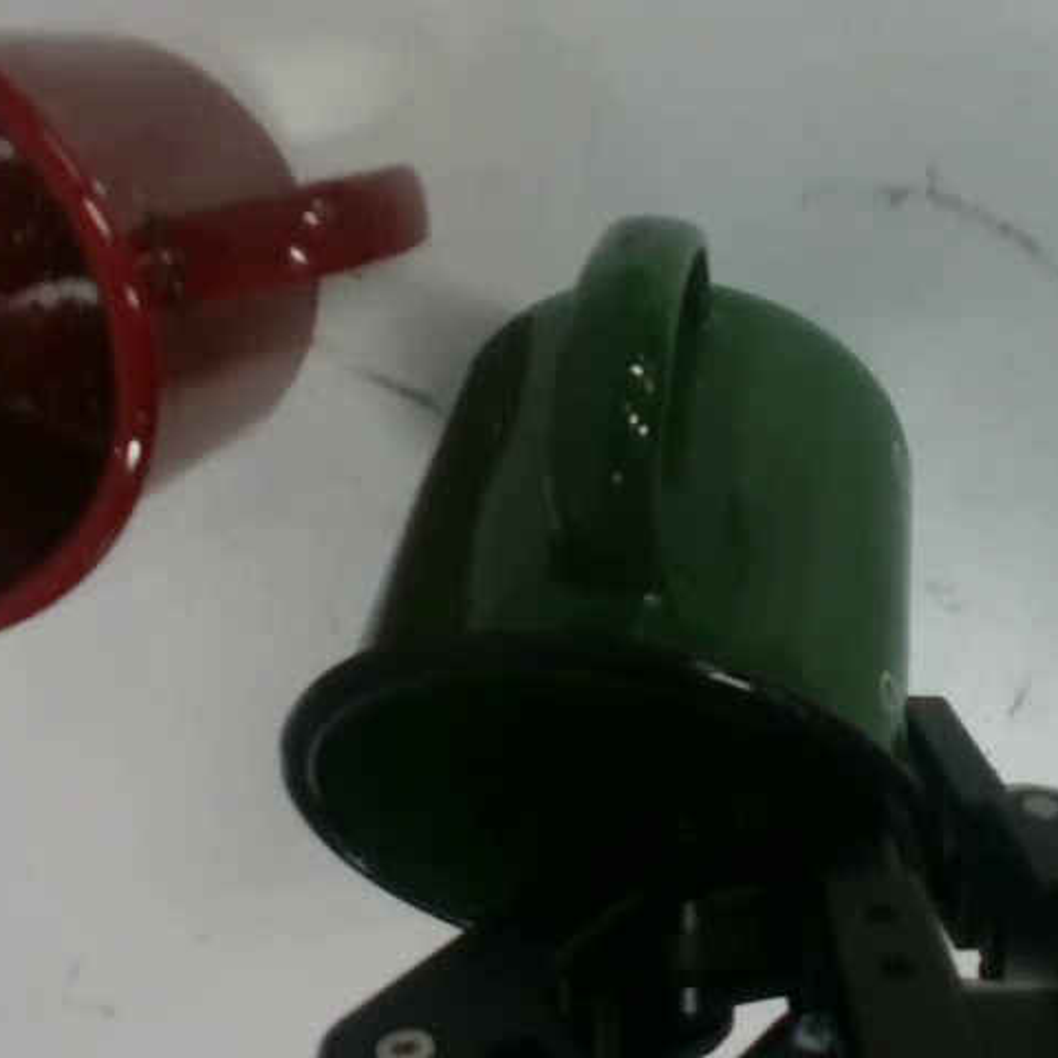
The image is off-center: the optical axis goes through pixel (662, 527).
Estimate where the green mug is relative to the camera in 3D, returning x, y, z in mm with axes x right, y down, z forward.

-8, 2, 131

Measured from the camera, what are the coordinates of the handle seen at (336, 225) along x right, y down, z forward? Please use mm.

-52, -48, 212

